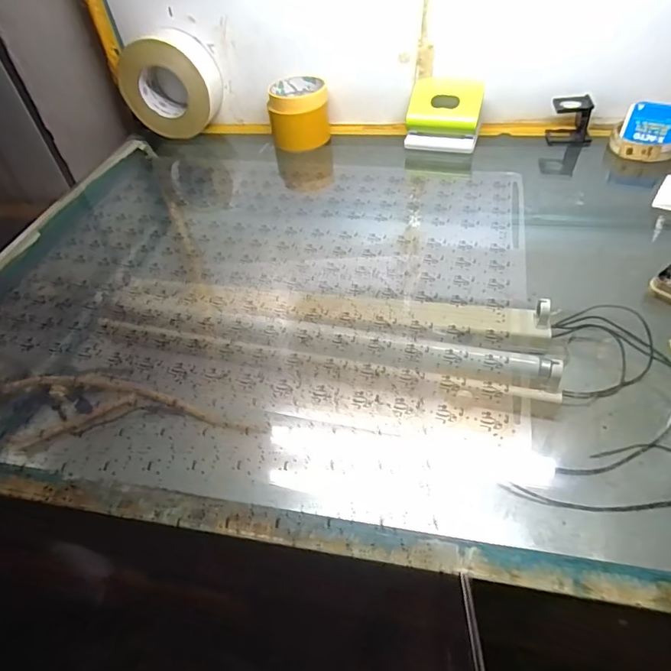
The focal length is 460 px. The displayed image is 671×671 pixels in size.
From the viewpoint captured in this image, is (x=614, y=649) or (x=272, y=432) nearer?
(x=272, y=432)

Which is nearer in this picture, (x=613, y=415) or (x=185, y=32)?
(x=613, y=415)

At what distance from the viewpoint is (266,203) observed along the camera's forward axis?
0.602 m

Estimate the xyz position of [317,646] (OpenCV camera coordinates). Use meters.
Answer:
(-0.021, 0.369, 0.548)

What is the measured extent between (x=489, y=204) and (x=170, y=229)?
0.392 m

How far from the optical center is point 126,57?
2.248 feet

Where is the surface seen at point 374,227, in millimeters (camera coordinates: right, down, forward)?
(46, -128, 544)

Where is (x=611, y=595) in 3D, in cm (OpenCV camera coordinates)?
(16.4, 15.5, 27.5)

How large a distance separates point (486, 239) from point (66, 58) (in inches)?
33.68

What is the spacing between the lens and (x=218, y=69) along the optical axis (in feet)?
2.361

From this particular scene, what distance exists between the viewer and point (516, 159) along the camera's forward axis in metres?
0.772

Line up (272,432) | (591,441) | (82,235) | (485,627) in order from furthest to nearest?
(82,235) > (591,441) > (485,627) > (272,432)

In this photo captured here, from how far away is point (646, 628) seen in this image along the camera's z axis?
0.820 metres

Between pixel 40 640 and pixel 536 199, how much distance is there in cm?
132.2

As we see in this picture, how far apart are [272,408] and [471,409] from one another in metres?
0.157

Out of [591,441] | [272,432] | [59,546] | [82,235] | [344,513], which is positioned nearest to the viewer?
[344,513]

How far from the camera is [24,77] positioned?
0.842 metres

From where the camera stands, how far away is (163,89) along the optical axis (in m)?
0.759

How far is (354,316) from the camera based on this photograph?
0.442m

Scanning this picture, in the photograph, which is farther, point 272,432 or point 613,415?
point 613,415

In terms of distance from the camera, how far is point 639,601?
27.1 centimetres

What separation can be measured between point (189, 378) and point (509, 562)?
0.283 m

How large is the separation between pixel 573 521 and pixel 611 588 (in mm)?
204
